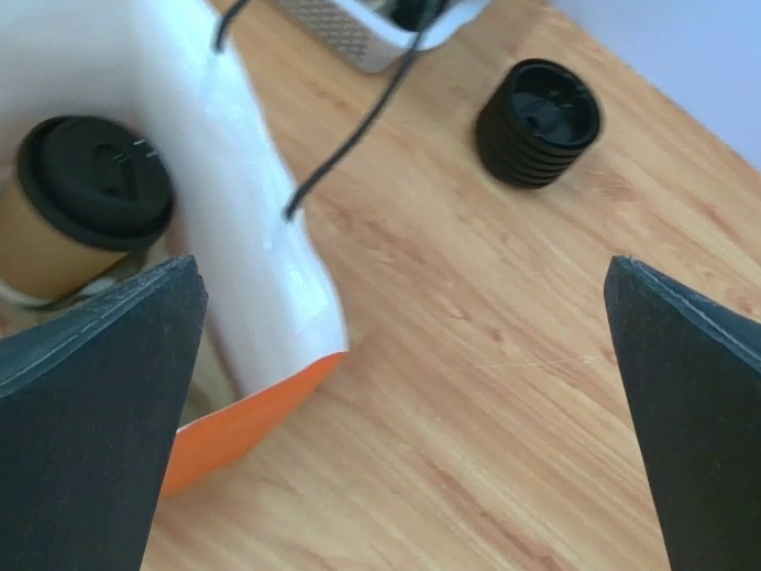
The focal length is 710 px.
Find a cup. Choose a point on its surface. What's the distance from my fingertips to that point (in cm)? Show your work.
Where the fingertips would meet: at (405, 274), depth ~ 14.9 cm
Cup: at (83, 209), depth ~ 36.9 cm
Forward = object depth - fingertip depth = 36.9 - 14.9 = 22.0 cm
Right of the fingertips ~ -16.9 cm
Down from the fingertips ~ -0.8 cm
Straight-line distance = sqrt(forward**2 + right**2 + down**2) = sqrt(22.0**2 + (-16.9)**2 + (-0.8)**2) = 27.8 cm
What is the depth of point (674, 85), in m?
0.711
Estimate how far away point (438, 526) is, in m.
0.478
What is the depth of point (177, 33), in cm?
30.2
